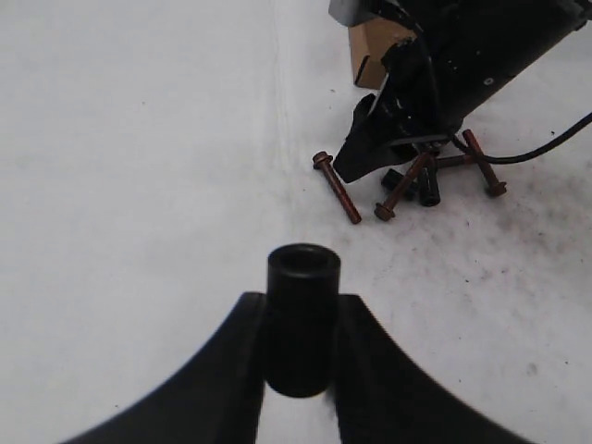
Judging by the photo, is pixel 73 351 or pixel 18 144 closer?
pixel 73 351

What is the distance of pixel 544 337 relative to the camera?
15.22 inches

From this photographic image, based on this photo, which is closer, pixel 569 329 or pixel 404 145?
pixel 404 145

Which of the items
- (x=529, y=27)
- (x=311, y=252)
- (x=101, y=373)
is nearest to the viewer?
(x=311, y=252)

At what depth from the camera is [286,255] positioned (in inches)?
4.46

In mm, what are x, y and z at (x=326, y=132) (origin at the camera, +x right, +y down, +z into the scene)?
(29, -69, 454)

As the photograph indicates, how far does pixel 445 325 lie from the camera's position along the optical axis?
374 mm

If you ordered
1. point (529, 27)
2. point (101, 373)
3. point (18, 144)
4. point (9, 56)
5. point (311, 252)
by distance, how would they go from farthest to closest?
point (9, 56) → point (18, 144) → point (101, 373) → point (529, 27) → point (311, 252)

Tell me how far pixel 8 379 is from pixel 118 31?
0.332m

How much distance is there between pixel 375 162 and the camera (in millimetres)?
351

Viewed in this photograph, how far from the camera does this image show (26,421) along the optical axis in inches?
11.14

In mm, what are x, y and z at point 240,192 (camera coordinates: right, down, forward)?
(-49, -8, 398)

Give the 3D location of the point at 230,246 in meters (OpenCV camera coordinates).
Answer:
(-0.053, 0.036, 0.370)

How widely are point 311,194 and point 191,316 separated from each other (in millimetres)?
149

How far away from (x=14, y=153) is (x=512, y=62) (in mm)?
371

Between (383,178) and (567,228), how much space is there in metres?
0.190

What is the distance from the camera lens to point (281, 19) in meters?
0.526

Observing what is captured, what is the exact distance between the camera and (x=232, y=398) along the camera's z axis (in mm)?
70

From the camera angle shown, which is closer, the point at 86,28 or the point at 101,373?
the point at 101,373

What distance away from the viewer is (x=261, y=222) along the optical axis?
0.387 metres

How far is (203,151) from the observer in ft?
1.351

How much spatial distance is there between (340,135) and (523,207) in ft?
0.636

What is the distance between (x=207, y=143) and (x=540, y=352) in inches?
13.17
